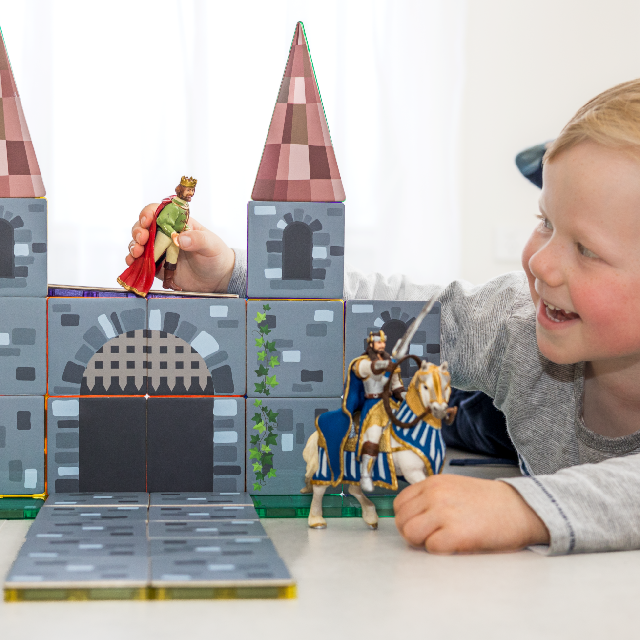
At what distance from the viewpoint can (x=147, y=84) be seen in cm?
207

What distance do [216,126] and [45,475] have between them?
61.9 inches

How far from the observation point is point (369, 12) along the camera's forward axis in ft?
7.24

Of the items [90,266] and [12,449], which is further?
[90,266]

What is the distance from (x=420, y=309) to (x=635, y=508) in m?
0.30

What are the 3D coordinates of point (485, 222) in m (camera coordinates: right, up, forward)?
(0.57, 0.34, 2.36)

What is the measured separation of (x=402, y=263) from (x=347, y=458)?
5.58 feet

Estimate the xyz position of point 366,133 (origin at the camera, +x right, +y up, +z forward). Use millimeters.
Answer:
(153, 609, 2229)

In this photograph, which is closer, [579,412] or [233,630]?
[233,630]

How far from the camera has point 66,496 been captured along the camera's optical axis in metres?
0.72

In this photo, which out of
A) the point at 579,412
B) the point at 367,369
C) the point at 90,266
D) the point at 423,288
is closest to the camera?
the point at 367,369

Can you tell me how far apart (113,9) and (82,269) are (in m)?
0.78

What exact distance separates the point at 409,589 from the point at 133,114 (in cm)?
188

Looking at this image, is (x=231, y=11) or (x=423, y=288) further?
(x=231, y=11)

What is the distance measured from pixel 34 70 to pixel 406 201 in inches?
47.9

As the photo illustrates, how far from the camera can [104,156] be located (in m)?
2.06

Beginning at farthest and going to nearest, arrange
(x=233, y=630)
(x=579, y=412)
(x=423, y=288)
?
(x=423, y=288) > (x=579, y=412) > (x=233, y=630)

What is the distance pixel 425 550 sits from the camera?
23.0 inches

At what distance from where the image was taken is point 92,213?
2.06 m

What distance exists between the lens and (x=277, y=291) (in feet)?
2.54

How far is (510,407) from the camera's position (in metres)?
0.93

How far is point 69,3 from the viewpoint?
2027 millimetres

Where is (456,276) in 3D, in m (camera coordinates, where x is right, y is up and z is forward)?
(0.47, 0.15, 2.35)
